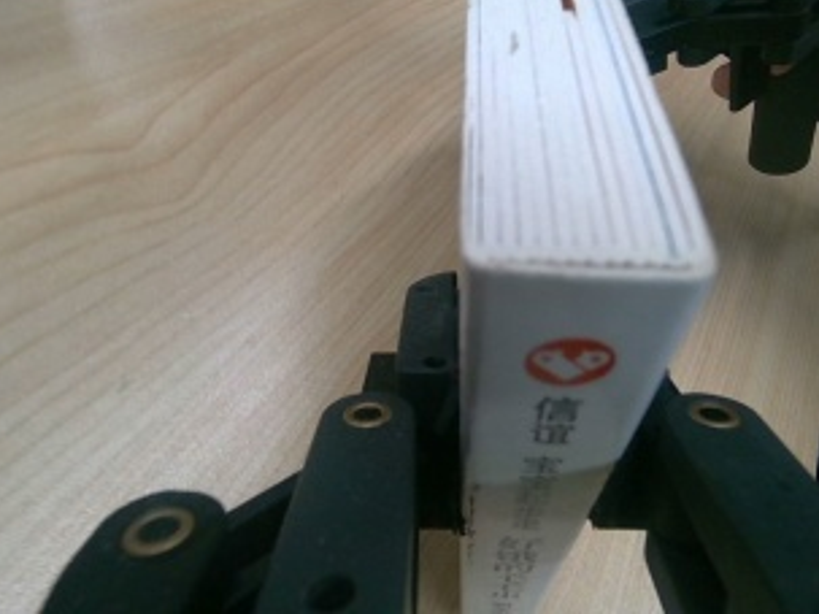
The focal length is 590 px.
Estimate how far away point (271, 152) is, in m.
0.21
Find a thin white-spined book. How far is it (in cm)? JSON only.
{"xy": [587, 252], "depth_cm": 4.7}
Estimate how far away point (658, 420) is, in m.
0.07
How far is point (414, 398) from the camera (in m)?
0.08
